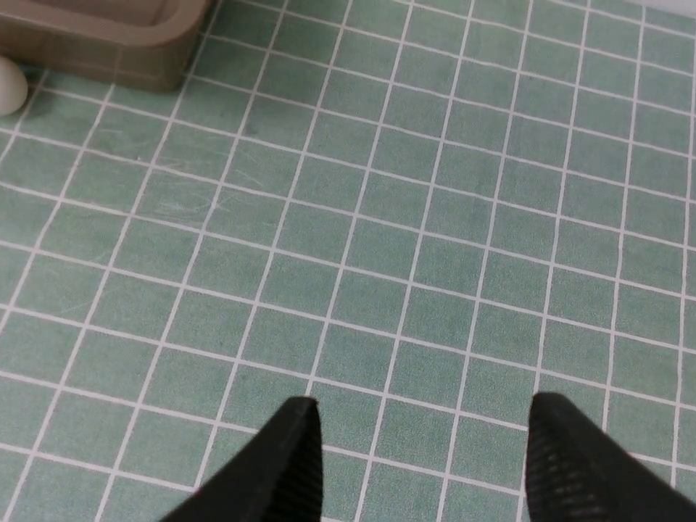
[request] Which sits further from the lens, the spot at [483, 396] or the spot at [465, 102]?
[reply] spot at [465, 102]
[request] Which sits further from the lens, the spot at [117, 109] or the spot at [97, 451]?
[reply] spot at [117, 109]
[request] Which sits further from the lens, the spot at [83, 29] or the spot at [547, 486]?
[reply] spot at [83, 29]
